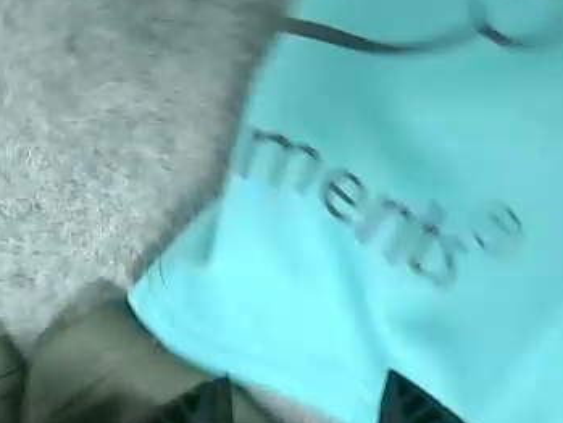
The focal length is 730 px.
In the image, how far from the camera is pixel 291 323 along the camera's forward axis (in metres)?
0.207

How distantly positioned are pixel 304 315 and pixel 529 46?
0.092 meters

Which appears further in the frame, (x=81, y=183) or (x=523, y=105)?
(x=81, y=183)

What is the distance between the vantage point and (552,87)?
18.9 centimetres

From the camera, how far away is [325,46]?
19.4 centimetres

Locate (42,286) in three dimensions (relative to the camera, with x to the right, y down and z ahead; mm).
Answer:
(-73, 23, 221)

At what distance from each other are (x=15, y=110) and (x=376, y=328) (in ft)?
0.394

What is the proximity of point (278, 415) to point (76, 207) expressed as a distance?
8.7cm

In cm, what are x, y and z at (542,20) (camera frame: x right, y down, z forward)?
(6.4, -4.7, 18.6)

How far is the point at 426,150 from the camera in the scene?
0.196m

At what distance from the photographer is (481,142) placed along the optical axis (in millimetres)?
194

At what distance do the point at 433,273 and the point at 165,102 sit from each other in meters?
0.088

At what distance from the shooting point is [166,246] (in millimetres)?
212

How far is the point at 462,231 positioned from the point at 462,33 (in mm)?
51

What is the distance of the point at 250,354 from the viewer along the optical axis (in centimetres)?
21.0

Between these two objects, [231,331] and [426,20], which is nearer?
[426,20]

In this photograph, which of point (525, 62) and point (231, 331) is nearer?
point (525, 62)

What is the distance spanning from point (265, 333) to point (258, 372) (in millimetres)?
12

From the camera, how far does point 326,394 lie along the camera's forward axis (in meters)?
0.209

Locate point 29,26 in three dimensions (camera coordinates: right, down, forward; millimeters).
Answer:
(-69, -50, 205)

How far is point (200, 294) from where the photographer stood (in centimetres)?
21.0
